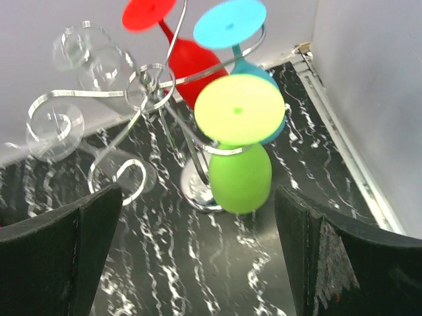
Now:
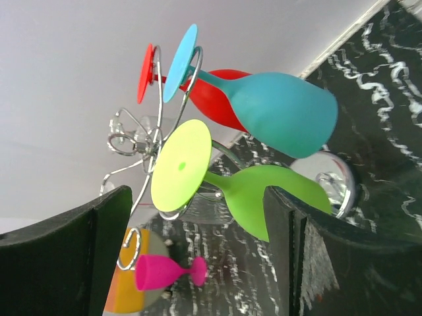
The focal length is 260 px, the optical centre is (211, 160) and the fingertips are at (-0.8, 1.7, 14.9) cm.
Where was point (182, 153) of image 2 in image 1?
[238, 99]
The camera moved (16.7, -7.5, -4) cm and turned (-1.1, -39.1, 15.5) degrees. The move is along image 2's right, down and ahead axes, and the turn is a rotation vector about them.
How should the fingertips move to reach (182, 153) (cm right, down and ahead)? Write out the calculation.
Same point in image 1: (238, 99)
Lens distortion: small
With the camera's turn undone = (238, 99) rotated by (1.1, 39.1, -15.5) degrees = (439, 33)
Disparity in x = 439 - 182 = 257 px
Pixels from centre = 439 - 211 = 228 px
Depth = (focal length × move right - pixels from centre × move ahead) / disparity = (260 × 16.7 - 228 × (-4)) / 257 = (4342 - (-912)) / 257 = 5254 / 257 = 20.4 cm
Right of the camera = (x - centre x) × depth / focal length = (182 - 211) × 20.4 / 260 = -2.3 cm
Down from the camera = (y - centre y) × depth / focal length = (153 - 160) × 20.4 / 260 = -0.5 cm
From the fingertips = (right, down, depth) - fingertips = (-2.3, -0.5, 20.4) - (-0.8, 1.7, 14.9) = (-1.5, -2.2, 5.5) cm
Between the fingers? no
